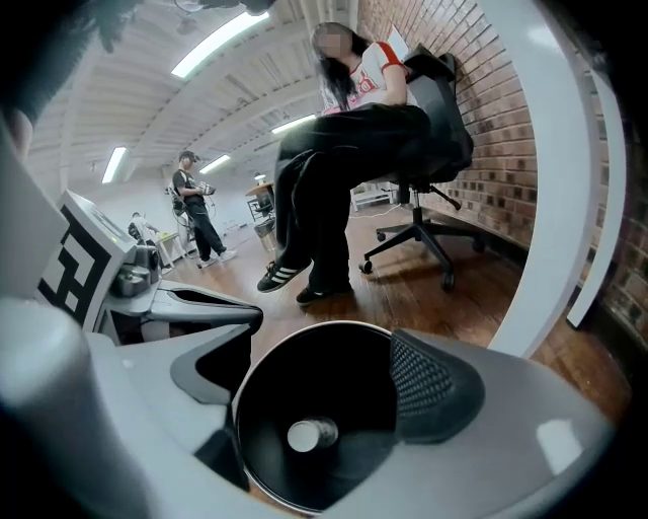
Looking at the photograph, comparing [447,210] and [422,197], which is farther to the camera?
[422,197]

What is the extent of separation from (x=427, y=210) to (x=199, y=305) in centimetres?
149.3

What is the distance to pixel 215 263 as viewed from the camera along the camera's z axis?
1882mm

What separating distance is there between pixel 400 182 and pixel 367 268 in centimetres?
42.6

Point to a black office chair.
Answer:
[434,142]

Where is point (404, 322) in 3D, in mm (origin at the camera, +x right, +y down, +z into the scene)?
(261, 220, 416)

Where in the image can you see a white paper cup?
[306,435]

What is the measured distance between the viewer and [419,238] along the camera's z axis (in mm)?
668

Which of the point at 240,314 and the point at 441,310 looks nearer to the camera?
the point at 240,314

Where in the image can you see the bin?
(252, 404)

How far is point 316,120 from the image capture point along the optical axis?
362mm

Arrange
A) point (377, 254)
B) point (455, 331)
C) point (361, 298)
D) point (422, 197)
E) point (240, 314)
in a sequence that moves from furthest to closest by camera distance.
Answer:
point (422, 197) > point (377, 254) > point (361, 298) > point (455, 331) > point (240, 314)

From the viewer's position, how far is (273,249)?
151.5 centimetres

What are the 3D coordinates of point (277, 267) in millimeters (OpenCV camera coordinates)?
(-160, 55, 556)

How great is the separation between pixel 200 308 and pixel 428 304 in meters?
0.589

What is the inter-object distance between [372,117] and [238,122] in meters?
3.891

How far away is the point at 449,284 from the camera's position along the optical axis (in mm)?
443

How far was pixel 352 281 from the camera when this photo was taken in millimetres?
699

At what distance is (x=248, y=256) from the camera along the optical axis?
1.624 metres

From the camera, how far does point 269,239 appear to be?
4.842 feet
